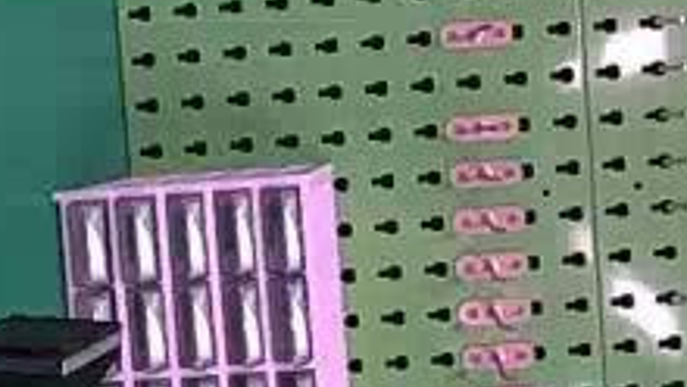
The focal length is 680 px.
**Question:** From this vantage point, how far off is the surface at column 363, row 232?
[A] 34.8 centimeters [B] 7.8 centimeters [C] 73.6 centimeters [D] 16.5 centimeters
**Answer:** C

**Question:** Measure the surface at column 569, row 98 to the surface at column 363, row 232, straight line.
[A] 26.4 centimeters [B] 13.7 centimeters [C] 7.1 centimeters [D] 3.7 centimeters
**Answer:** A

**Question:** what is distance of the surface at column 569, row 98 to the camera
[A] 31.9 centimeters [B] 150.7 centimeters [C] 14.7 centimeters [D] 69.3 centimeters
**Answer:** D

